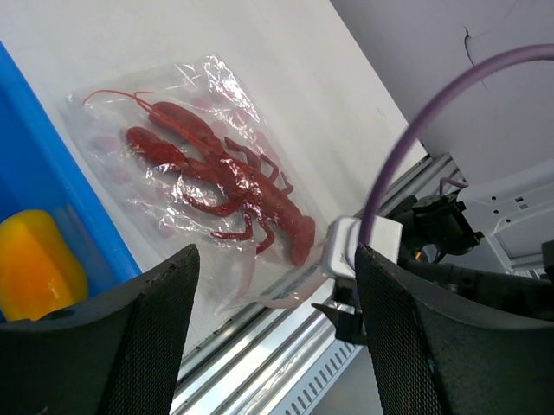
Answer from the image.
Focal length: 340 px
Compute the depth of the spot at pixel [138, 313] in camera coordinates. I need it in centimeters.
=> Roughly 8.6 cm.
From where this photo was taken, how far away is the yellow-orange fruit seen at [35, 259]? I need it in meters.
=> The yellow-orange fruit seen at [35, 259] sits about 0.274 m away.
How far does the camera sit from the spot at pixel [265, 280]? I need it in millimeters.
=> 442 mm, roughly.
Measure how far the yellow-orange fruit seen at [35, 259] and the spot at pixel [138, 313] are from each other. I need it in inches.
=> Just about 9.8 in.
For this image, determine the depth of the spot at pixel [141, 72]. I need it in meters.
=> It's about 0.444 m away.
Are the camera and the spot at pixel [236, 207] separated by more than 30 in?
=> Nope
